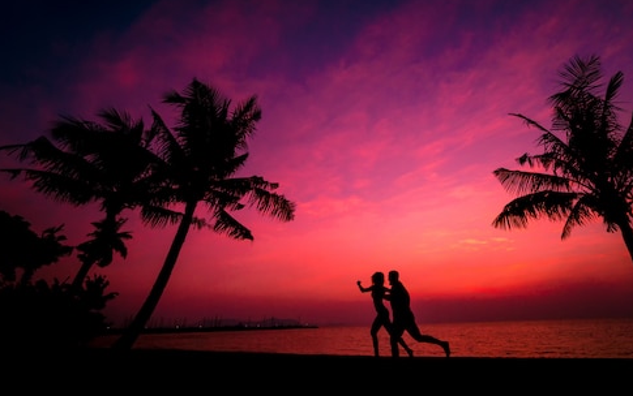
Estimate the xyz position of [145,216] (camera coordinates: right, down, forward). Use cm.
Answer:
(-668, 70, 1463)

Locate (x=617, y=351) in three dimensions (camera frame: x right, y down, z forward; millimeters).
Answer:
(34182, 17395, 37457)

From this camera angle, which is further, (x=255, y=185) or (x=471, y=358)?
(x=255, y=185)

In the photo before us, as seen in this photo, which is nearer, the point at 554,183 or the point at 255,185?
the point at 554,183

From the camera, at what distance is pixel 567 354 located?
3329 centimetres

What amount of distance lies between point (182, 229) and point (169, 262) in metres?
1.11

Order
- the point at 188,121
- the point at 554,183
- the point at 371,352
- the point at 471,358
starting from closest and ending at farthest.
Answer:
the point at 471,358, the point at 554,183, the point at 188,121, the point at 371,352

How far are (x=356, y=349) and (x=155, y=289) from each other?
42812 mm

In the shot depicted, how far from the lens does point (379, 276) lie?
7929mm

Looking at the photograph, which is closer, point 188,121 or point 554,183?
point 554,183

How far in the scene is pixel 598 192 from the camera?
9814 mm

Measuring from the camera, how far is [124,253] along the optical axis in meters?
18.9

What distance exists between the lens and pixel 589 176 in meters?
9.93

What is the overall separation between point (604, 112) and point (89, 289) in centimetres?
1446

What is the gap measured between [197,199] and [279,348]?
1728 inches

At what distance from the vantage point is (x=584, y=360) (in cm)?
636

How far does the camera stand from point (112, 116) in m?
12.7

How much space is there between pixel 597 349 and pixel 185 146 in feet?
167

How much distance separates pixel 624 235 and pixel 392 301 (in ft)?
24.4

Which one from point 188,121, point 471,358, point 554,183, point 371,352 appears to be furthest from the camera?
point 371,352

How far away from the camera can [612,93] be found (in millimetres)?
9721

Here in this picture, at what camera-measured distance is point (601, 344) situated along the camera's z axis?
46.9 metres

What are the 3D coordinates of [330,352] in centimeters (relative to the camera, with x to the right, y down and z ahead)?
(203, 1963, 4590)
